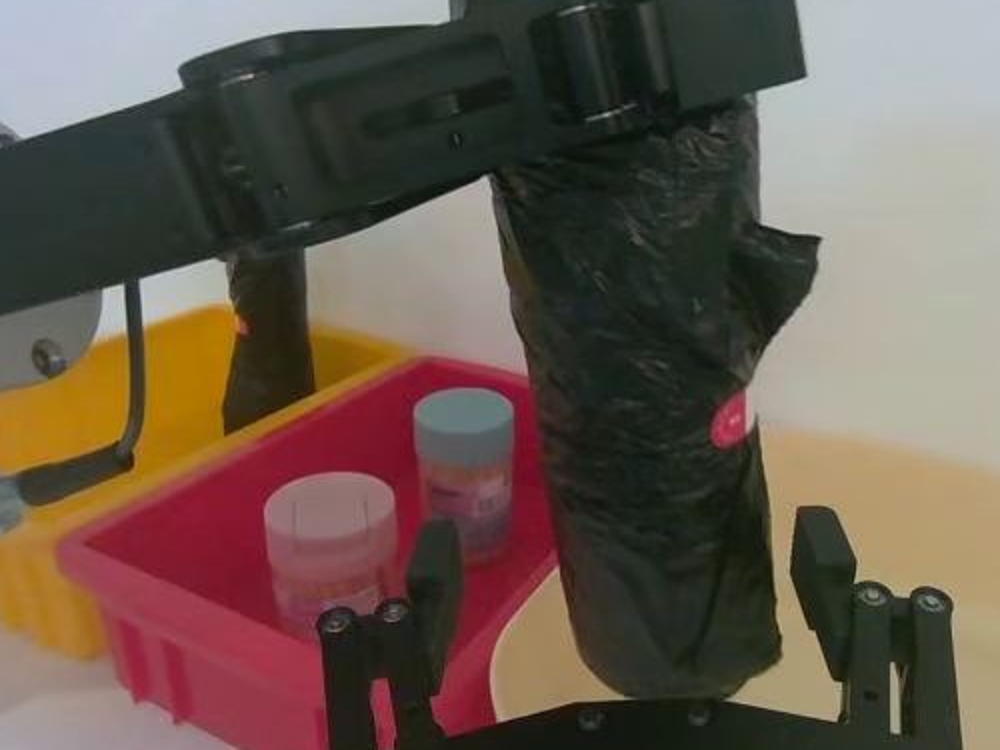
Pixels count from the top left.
- est. distance the grey-blue capped jar at (463,473) to the pale pink jar at (335,533): 9.5 centimetres.
- further back: the grey-blue capped jar at (463,473) or the pale pink jar at (335,533): The grey-blue capped jar.
- grip width for the grey-blue capped jar at (463,473): 4.5 centimetres.
- the grey-blue capped jar at (463,473) actual length: 8.5 centimetres.
